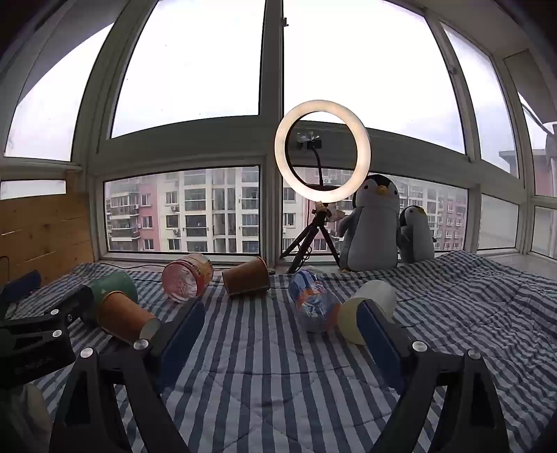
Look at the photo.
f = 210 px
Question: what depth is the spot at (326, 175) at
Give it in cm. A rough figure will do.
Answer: 60 cm

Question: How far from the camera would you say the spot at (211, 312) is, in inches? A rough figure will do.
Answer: 14 in

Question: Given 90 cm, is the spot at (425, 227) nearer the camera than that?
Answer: Yes

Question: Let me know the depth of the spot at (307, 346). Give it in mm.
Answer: 268 mm

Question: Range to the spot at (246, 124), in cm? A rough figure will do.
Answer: 56 cm

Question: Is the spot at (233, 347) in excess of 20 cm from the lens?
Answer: Yes

